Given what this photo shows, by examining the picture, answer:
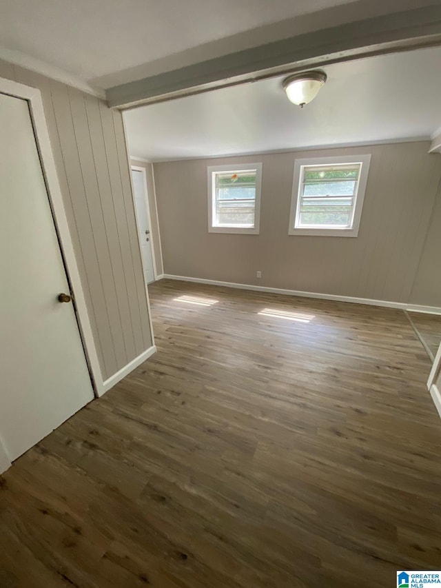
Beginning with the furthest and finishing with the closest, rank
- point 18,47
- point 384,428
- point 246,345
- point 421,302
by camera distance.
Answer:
point 421,302 > point 246,345 > point 384,428 > point 18,47

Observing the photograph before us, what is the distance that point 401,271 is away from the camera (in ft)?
11.6

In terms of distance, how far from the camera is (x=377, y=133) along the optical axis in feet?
9.43

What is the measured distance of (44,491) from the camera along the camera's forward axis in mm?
1358

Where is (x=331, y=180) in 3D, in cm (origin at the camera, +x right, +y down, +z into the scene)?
(172, -175, 365)

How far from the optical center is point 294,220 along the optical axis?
3936 mm

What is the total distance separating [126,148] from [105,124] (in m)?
0.22

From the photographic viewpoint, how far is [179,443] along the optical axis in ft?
5.34

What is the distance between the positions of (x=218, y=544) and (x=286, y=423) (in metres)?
0.84

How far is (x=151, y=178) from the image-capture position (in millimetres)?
4762

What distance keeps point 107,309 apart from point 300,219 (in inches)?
131

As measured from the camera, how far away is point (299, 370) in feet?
7.68

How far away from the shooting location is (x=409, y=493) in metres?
1.32

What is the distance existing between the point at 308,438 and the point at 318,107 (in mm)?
2714

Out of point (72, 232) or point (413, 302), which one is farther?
point (413, 302)

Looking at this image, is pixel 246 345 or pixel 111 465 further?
pixel 246 345

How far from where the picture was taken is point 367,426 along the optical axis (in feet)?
5.69

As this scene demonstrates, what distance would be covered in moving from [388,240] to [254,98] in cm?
284

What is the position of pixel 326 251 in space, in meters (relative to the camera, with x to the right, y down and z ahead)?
(1.74, -0.70, 3.88)

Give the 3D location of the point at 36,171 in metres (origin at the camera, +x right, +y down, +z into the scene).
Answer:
(-1.11, -0.73, 1.42)

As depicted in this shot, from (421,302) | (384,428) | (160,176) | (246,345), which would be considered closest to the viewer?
(384,428)

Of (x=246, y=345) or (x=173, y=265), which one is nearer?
(x=246, y=345)

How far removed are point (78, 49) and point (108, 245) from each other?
115 centimetres
